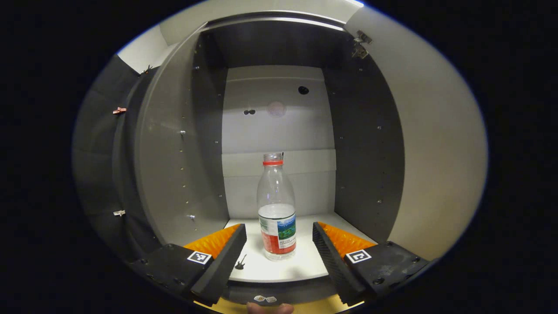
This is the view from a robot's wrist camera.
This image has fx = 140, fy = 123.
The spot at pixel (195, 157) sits 9.7 inches from the camera.
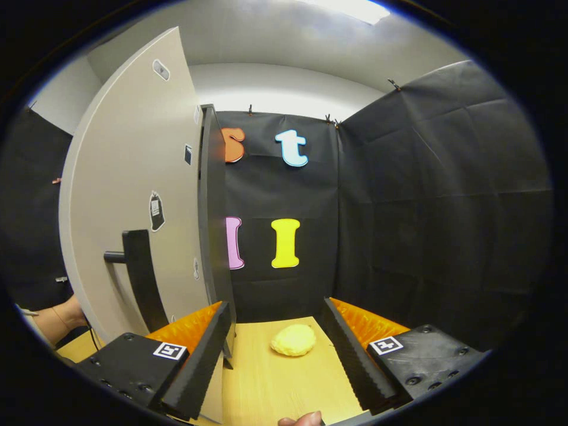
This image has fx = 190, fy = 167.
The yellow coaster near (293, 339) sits 20.3 inches from the camera.
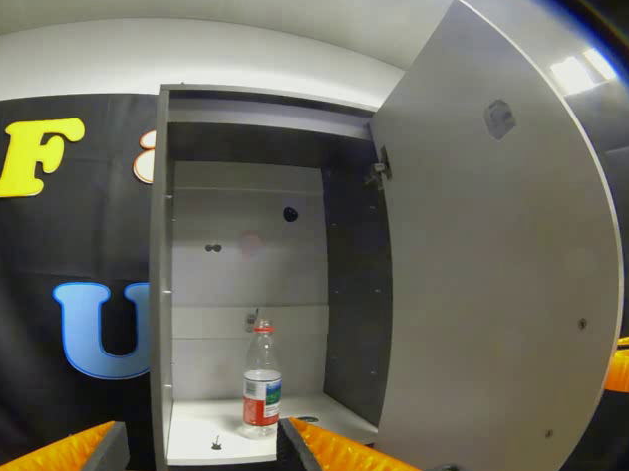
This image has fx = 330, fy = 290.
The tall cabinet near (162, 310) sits 14.4 inches from the camera.
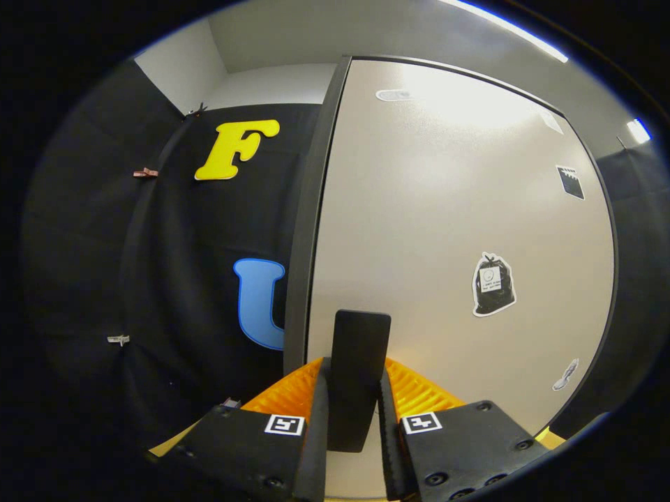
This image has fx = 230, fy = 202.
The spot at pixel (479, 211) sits 6.8 inches from the camera.
